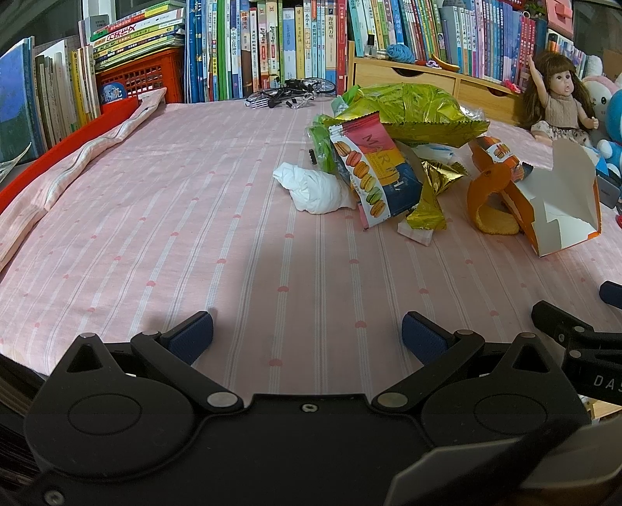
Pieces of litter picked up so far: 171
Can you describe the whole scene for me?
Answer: A bed with a pink striped sheet has crumpled wrappers, a white tissue and an open orange and white box lying on it. Rows of books line the back, with a long-haired doll and some soft toys on the right. Black gripper parts fill the bottom of the view.
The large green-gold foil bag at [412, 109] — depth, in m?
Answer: 0.238 m
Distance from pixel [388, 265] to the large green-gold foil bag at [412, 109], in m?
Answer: 0.153 m
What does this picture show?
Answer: It shows a pink striped bed with discarded packaging on it, books and toys behind it, and a black robot gripper in the foreground.
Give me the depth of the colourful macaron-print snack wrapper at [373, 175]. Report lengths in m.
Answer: 0.202 m
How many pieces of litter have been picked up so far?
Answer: So far, 171 pieces of litter have been picked up.
